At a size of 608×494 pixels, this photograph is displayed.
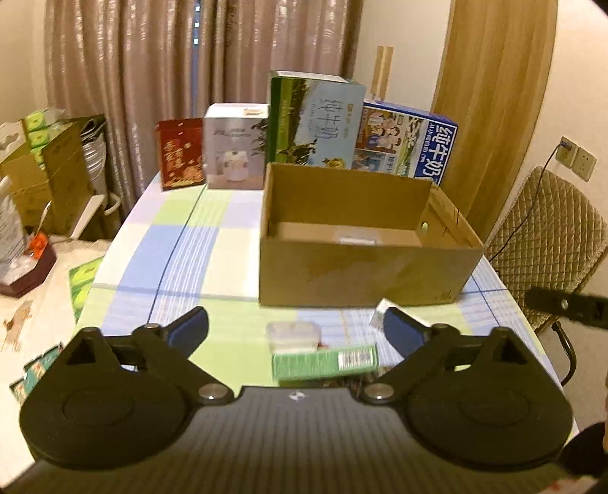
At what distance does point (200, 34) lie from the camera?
3.411ft

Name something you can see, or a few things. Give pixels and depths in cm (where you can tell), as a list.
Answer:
- clear lidded tub (293,335)
- quilted chair (547,232)
- green milk carton (315,122): 56.0 cm
- red box (181,154): 57.3 cm
- green box (325,363): 27.6 cm
- open carton (365,274): 36.7 cm

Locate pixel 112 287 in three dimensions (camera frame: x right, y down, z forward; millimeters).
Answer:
(-298, 74, 385)

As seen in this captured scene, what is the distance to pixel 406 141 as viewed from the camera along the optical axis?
2.091 ft

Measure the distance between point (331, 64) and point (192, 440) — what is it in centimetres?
155.5

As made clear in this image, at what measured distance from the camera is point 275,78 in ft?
1.601

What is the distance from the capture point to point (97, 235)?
46.33 inches

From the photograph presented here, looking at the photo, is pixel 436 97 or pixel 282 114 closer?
pixel 282 114

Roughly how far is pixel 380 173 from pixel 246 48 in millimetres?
1137

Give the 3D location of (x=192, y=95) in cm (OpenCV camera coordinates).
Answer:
(-53.8, -74.5, 124.8)

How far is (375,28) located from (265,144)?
899mm

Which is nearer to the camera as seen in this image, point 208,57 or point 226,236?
point 226,236

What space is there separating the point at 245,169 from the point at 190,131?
0.498 feet

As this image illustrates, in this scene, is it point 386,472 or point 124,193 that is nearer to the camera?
point 386,472

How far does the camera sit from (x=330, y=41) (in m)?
1.177

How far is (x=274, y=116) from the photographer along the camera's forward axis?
1.778 feet

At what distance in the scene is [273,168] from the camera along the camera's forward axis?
1.587ft

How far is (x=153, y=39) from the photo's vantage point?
3.376ft
